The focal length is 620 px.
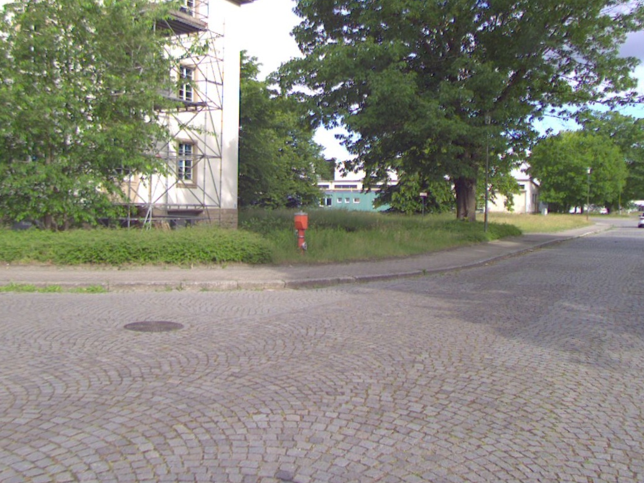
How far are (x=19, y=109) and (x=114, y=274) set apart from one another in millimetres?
5048

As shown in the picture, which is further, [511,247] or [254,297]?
[511,247]

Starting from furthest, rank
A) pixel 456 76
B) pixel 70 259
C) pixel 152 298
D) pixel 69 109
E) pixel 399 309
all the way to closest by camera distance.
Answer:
pixel 456 76, pixel 69 109, pixel 70 259, pixel 152 298, pixel 399 309

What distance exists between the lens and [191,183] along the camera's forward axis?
2902cm

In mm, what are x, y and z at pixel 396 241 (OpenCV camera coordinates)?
(2287, 0, 19643)

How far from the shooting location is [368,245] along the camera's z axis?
1756 centimetres

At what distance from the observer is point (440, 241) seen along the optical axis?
68.9 feet

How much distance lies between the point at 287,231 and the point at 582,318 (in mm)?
9929

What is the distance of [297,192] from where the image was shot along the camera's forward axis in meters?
63.2

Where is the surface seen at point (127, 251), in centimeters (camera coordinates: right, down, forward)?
(-427, 21, 1325)

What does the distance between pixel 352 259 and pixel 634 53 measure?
16.2 metres

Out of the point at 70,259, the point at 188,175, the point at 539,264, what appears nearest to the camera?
the point at 70,259

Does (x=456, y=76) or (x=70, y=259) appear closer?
(x=70, y=259)

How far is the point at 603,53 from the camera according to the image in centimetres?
3018

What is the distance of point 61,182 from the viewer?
14679 millimetres

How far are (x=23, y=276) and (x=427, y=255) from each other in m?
11.2

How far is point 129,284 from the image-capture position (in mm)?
11446

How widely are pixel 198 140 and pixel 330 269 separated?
17.2 meters

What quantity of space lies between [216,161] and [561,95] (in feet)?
57.4

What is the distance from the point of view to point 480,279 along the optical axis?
13.0 meters

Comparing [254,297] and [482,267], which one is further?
[482,267]

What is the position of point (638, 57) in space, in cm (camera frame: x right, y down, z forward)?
(1228, -693, 2485)

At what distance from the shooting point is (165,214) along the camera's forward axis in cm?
2759
